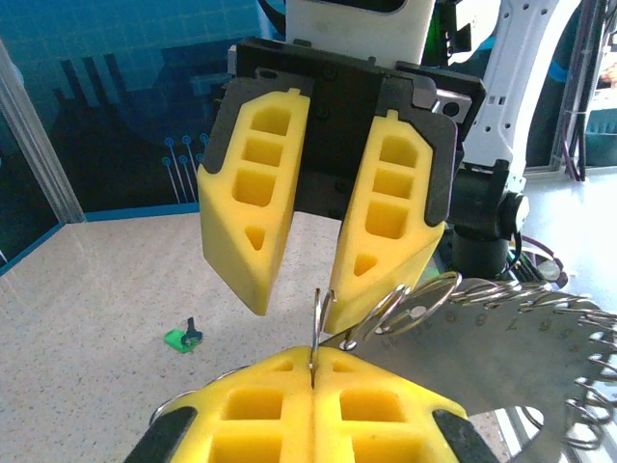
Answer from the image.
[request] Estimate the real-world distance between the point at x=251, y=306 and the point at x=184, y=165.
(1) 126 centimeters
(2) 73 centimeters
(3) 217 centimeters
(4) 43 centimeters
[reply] 2
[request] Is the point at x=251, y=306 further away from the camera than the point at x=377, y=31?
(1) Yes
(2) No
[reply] 2
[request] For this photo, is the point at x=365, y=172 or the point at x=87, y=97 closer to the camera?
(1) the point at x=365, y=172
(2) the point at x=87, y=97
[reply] 1
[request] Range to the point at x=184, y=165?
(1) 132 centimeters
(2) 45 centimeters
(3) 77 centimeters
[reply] 3
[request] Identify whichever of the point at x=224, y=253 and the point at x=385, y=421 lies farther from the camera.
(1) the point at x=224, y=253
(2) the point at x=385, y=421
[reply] 1
